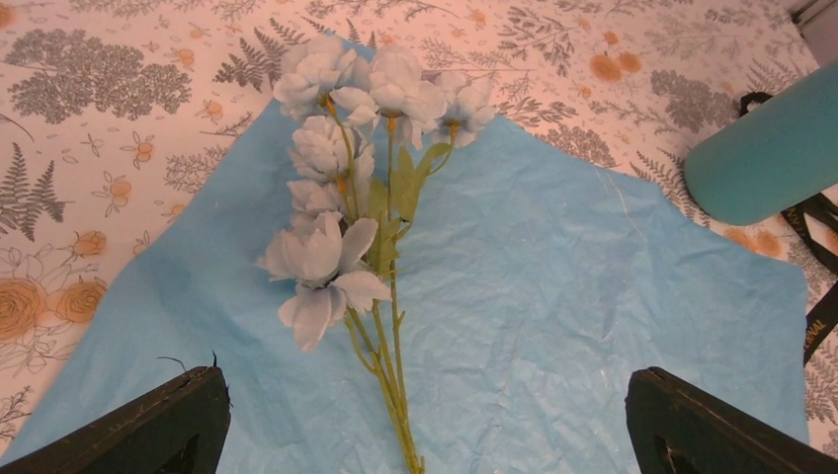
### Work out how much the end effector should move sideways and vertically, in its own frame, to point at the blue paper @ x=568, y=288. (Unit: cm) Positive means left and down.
[-12.0, 12.3]

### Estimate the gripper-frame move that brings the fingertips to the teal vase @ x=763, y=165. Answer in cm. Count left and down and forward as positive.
[-29.4, 2.9, 29.5]

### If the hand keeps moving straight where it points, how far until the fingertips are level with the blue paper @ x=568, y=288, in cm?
24.0

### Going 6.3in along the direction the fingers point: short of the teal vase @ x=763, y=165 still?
yes

